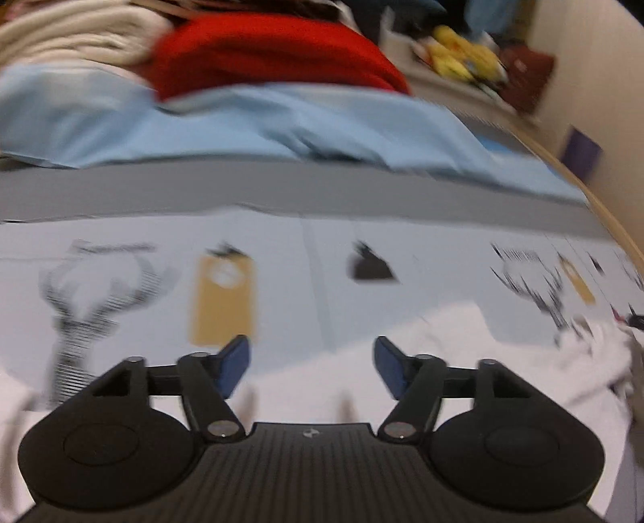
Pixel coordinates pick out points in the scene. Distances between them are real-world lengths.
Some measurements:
* **Euclidean distance the point at (140, 95) to the point at (290, 41):** 12.4 inches
* **the point at (396, 320) camera distance:** 12.1 inches
* **range delta the point at (140, 95) minus the point at (330, 365):** 7.5 inches
* **measured distance the point at (281, 173) to the point at (396, 320):** 12.1 inches
* **depth at the point at (290, 41):** 16.7 inches
* **distance from camera to the point at (172, 48):** 16.2 inches
* **range to the point at (559, 293):** 15.1 inches
